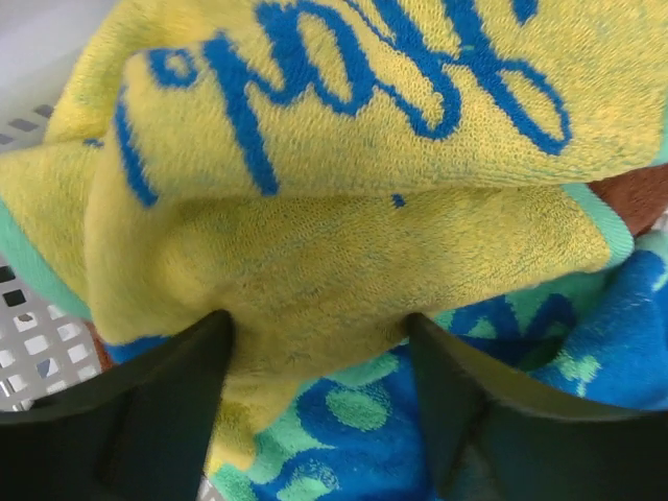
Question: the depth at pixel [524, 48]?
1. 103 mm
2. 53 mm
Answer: 1

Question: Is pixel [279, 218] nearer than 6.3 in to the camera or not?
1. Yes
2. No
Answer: 1

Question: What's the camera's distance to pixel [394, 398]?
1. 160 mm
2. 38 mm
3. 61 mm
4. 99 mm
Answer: 1

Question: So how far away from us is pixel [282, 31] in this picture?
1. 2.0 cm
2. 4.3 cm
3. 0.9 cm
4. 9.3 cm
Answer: 4

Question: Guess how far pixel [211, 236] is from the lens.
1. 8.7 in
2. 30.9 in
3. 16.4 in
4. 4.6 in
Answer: 4

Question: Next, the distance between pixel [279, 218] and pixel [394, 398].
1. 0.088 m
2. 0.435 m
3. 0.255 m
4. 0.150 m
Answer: 1

